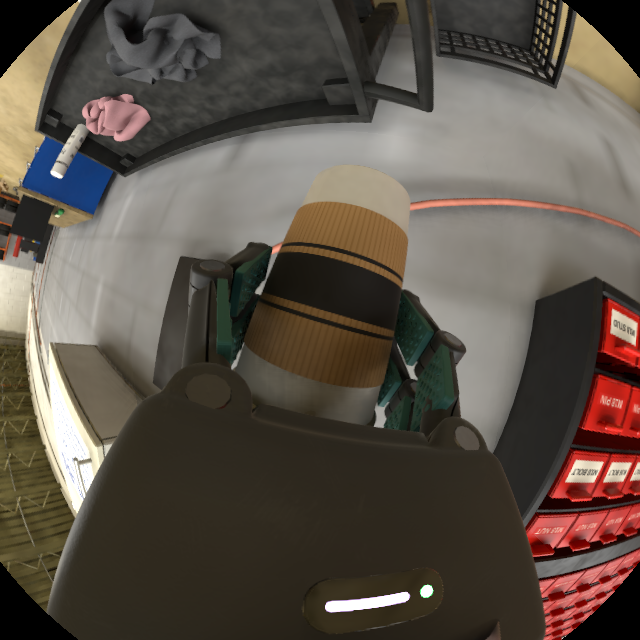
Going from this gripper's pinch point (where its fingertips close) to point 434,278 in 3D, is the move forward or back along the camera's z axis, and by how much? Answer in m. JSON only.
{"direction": "forward", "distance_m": 0.198}

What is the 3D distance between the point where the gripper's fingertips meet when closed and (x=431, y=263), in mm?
273

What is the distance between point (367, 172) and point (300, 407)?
9.8cm

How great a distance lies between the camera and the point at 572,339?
0.527 feet

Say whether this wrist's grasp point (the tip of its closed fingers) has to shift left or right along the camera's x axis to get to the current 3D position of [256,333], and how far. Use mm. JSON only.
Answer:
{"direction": "left", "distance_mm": 28}

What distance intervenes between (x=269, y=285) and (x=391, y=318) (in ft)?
0.173

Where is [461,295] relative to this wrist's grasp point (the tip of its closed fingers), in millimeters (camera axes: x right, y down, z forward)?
(205, -34, 182)

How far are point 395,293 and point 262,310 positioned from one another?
5.5 centimetres

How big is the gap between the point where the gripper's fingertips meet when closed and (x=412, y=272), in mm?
259

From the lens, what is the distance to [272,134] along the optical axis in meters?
0.466

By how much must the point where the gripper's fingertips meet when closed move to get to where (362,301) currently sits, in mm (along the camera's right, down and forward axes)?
(13, -5, -44)

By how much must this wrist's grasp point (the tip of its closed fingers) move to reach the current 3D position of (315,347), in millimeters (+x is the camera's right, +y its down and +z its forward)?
(-4, 11, -46)

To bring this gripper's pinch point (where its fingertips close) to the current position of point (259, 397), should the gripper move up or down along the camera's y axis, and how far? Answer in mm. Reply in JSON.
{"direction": "down", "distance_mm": 31}

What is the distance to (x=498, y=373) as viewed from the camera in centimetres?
28.1

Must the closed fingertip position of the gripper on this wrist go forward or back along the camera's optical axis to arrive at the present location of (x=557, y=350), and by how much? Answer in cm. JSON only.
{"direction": "forward", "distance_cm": 5.8}

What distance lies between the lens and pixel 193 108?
393mm

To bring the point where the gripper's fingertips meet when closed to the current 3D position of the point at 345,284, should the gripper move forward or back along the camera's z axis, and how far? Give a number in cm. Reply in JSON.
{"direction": "back", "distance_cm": 4.5}

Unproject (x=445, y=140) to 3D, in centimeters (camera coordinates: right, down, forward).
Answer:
(24.3, -34.8, 33.2)

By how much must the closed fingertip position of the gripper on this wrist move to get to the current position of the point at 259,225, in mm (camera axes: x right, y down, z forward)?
(-120, -183, 308)

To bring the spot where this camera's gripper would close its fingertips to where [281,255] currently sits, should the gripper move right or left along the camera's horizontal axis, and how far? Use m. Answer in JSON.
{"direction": "left", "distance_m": 0.019}
